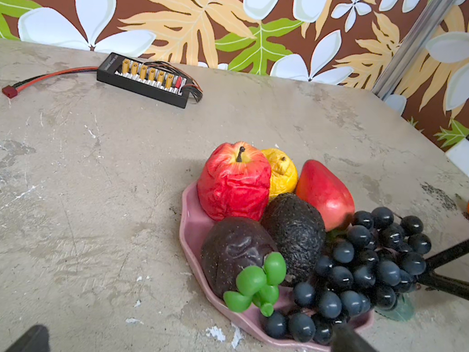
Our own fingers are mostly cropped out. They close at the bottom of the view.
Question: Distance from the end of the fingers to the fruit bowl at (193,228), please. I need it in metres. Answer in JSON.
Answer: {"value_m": 0.191}

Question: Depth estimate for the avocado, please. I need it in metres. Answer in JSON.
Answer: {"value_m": 0.253}

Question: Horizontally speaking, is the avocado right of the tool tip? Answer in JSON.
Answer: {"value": true}

